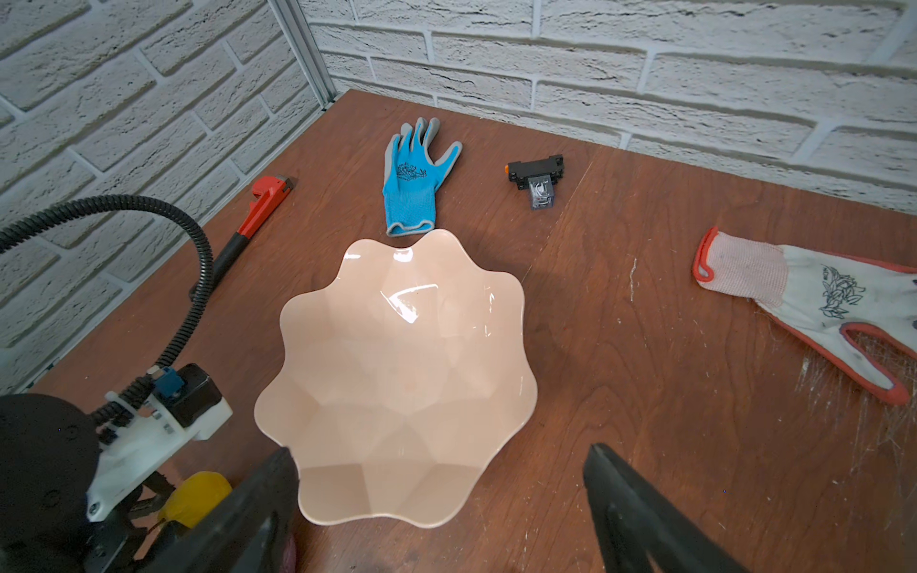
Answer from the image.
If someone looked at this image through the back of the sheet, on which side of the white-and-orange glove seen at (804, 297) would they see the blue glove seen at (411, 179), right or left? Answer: right
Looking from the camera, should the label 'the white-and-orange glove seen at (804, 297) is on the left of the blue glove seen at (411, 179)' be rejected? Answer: yes
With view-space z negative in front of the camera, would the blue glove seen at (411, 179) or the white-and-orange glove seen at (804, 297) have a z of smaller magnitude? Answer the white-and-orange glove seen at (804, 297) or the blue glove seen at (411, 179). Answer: the white-and-orange glove
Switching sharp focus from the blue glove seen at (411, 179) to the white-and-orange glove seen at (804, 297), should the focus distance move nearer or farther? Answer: nearer
